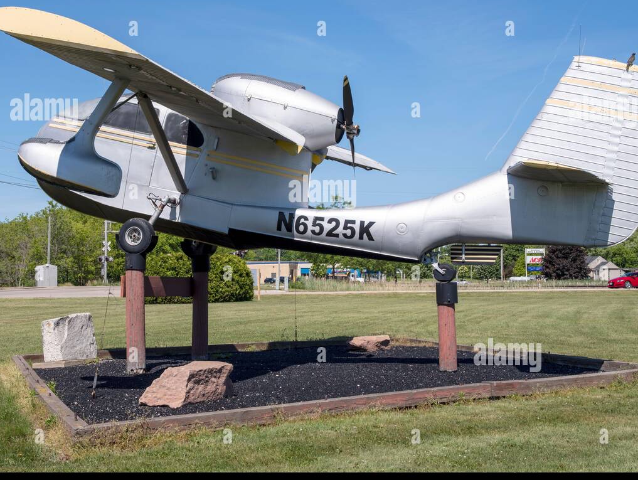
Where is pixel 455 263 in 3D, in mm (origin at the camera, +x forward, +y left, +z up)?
(11894, -2500, -422)

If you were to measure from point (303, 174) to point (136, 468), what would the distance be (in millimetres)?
7012

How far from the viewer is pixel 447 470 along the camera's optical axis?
623 cm

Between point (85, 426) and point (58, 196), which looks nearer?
point (85, 426)

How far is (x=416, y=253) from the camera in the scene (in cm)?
1167

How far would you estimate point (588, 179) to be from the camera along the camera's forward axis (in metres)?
10.3

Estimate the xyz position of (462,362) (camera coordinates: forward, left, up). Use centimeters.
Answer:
(1283, -281, -240)

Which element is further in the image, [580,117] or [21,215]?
[21,215]

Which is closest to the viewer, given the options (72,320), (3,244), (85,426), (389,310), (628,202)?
(85,426)

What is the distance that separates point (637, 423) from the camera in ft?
27.2

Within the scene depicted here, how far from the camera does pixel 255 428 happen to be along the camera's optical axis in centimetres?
786

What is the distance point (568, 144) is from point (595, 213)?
124 centimetres

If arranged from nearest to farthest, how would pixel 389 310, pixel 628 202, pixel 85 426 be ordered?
pixel 85 426, pixel 628 202, pixel 389 310

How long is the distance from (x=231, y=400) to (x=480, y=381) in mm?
4126

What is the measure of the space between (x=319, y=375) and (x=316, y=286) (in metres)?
45.2

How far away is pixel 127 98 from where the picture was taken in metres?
11.4

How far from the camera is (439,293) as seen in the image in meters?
11.7

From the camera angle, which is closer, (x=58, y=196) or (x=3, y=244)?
(x=58, y=196)

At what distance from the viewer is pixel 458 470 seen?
246 inches

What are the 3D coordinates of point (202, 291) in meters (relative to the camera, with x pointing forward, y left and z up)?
(13.39, 2.39, -1.05)

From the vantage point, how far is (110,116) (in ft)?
39.7

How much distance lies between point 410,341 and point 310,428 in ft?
29.5

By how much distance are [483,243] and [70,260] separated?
7105 centimetres
